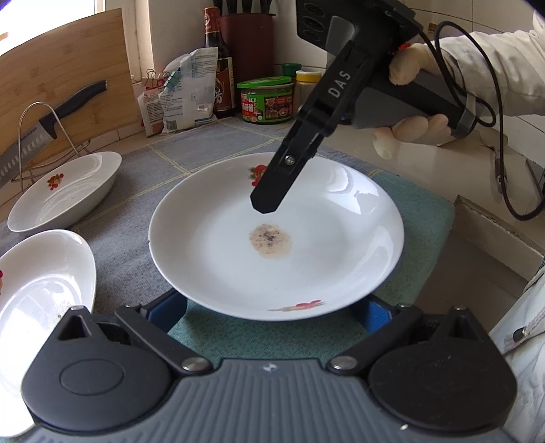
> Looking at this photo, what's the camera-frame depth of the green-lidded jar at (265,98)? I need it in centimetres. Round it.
approx. 40 cm
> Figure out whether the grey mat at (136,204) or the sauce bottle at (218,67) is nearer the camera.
the grey mat
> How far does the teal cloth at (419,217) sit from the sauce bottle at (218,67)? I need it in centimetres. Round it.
approx. 43 cm
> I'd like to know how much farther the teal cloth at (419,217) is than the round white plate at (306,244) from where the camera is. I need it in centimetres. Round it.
approx. 3 cm
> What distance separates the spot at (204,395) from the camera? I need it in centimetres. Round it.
approx. 5 cm
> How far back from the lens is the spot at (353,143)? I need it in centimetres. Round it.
approx. 36 cm
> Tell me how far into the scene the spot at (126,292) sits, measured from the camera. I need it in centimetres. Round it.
approx. 16 cm
